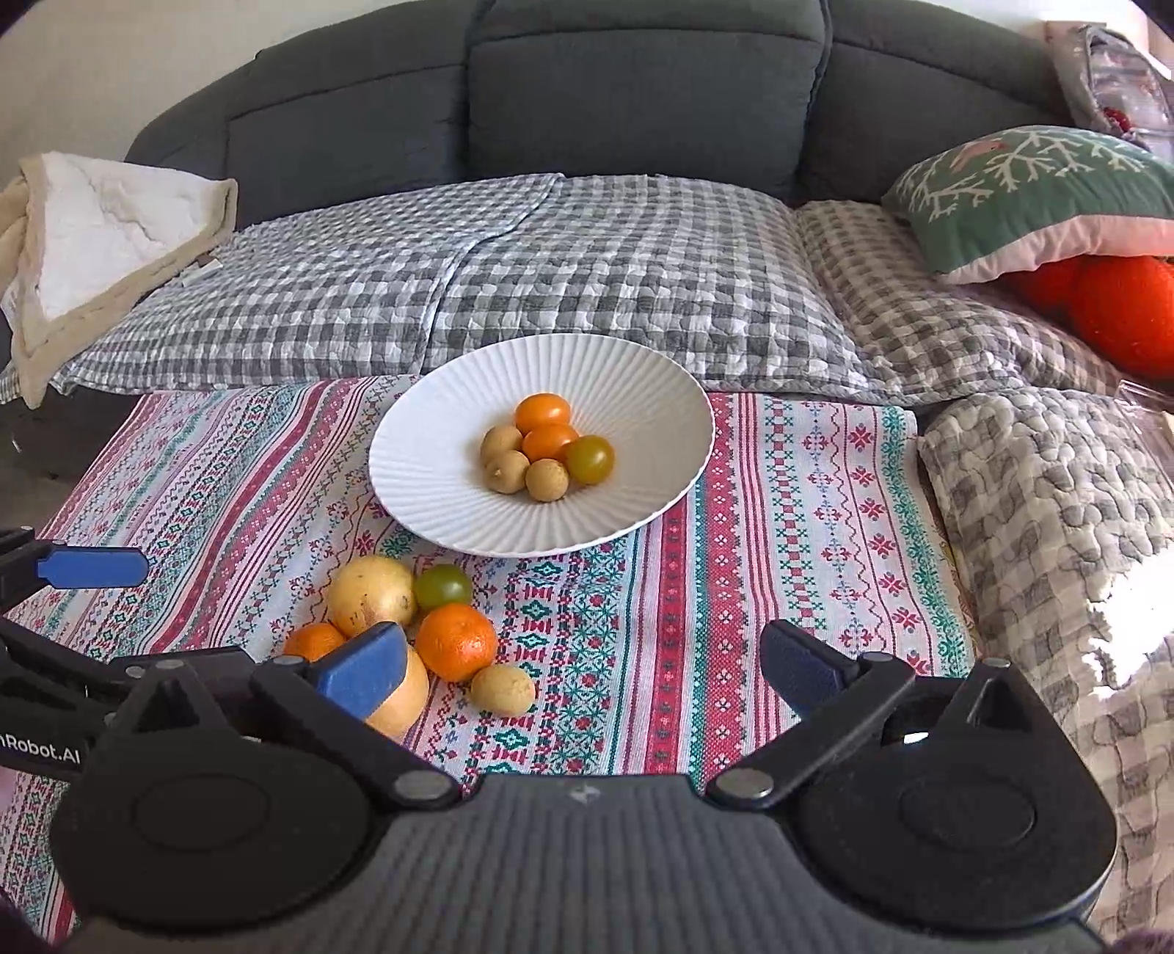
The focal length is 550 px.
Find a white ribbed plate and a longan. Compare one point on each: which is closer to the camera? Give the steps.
White ribbed plate: pixel (412, 441), depth: about 34.2 cm
Longan: pixel (503, 690), depth: about 22.8 cm
Comparison: 22.8 < 34.2
Closer to the camera: longan
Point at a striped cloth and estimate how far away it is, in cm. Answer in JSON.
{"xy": [771, 514], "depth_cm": 30.4}
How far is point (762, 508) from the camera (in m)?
0.31
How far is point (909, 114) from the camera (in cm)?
55.0
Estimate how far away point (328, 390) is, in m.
0.43
